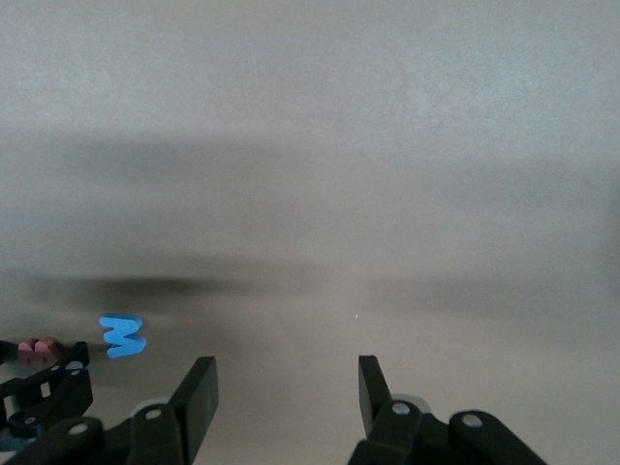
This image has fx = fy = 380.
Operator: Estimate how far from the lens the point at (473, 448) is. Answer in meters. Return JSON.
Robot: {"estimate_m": 0.094}
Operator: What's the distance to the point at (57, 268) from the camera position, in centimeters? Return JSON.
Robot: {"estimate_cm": 29.8}
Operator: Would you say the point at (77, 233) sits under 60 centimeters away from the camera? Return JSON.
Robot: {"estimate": true}
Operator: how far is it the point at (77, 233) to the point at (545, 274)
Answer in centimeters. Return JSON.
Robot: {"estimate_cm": 37.0}
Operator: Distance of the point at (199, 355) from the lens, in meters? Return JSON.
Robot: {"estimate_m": 0.320}
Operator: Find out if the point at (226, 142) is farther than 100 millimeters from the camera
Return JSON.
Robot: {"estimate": true}
